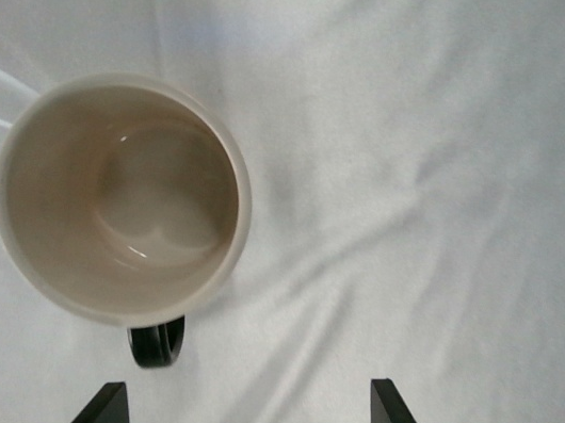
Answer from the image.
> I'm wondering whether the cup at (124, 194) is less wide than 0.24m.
yes
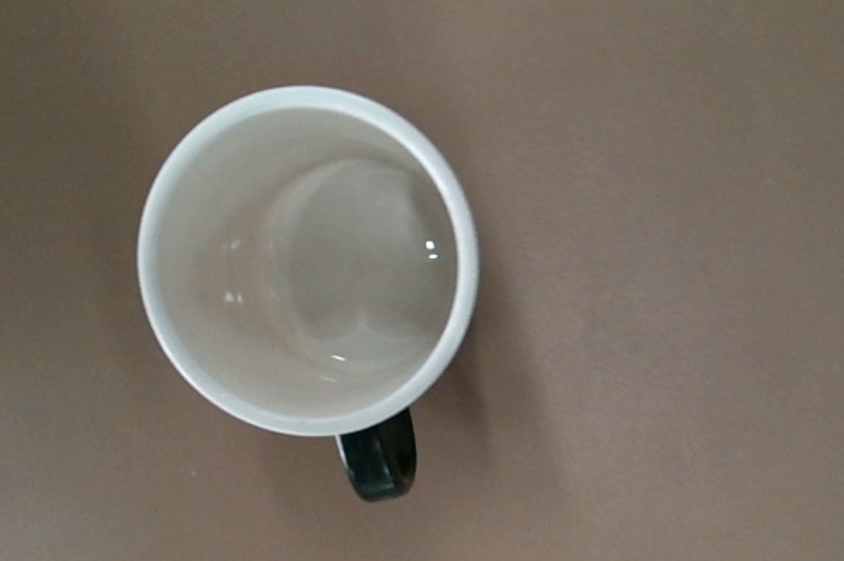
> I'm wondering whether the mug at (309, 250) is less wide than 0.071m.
no
